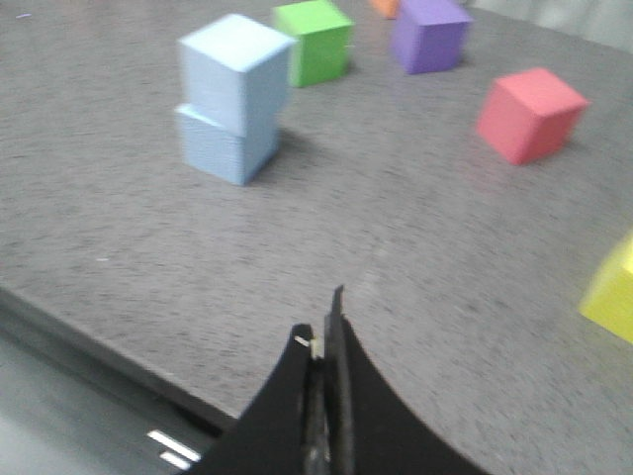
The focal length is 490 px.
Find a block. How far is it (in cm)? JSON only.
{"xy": [530, 111], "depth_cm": 43.7}
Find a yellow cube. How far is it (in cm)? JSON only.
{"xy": [607, 302], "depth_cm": 34.5}
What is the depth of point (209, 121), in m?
0.391
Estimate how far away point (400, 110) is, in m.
0.520
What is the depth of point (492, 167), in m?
0.470
